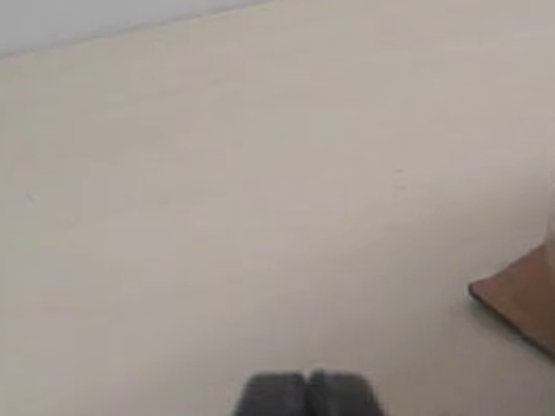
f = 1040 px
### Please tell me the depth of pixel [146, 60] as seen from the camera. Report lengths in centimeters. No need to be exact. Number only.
62

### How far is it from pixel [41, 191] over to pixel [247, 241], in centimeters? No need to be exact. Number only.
13

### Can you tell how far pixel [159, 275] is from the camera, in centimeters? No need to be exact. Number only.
45

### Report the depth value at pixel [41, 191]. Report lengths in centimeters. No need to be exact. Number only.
52

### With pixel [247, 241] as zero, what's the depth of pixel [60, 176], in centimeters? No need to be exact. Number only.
8

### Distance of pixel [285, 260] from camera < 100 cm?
Yes.

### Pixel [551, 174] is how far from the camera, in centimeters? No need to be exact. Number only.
45

